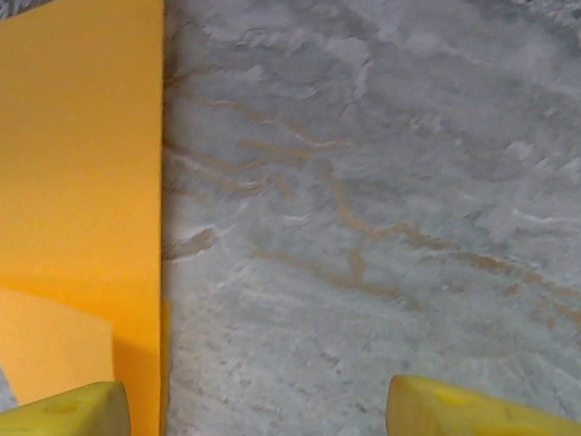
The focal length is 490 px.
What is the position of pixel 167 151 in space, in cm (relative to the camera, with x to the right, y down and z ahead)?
(-3.9, -2.1, 15.0)

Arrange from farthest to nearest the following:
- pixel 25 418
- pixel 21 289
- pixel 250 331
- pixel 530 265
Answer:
pixel 21 289
pixel 250 331
pixel 530 265
pixel 25 418

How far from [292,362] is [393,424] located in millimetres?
45

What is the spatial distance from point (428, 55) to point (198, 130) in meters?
0.07

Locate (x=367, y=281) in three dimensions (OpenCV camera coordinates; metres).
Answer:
(0.020, 0.017, 0.128)

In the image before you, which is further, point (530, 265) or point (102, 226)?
point (102, 226)

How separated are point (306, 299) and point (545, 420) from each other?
0.224 feet

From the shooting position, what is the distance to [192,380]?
0.467 ft

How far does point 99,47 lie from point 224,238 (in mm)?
77

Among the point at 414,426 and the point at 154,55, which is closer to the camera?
the point at 414,426

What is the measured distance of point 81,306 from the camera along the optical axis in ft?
0.51

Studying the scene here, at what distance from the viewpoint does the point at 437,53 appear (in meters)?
0.13

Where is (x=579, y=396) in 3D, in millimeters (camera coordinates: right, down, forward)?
(64, 40, 112)

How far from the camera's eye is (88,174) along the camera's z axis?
0.511ft

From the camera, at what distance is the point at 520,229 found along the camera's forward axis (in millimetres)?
118

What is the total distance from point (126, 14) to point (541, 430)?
15.2 cm

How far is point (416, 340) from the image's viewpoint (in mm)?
124

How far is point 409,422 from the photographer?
0.274ft

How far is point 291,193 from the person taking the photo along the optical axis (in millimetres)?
137

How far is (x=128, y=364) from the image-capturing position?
0.15m

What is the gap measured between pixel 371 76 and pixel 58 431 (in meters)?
0.11

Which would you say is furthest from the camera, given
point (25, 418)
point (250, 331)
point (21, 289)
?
point (21, 289)

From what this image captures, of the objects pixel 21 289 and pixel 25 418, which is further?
pixel 21 289
